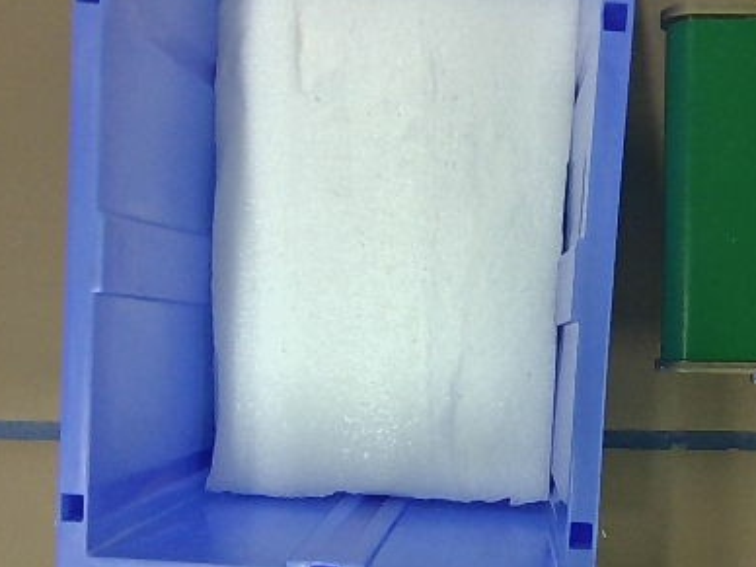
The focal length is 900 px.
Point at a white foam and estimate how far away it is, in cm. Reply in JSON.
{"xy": [394, 96], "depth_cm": 43.1}
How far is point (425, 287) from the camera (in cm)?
43.5
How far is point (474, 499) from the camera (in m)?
0.442
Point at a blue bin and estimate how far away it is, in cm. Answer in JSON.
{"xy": [143, 525], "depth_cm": 37.5}
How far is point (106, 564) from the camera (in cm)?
33.8
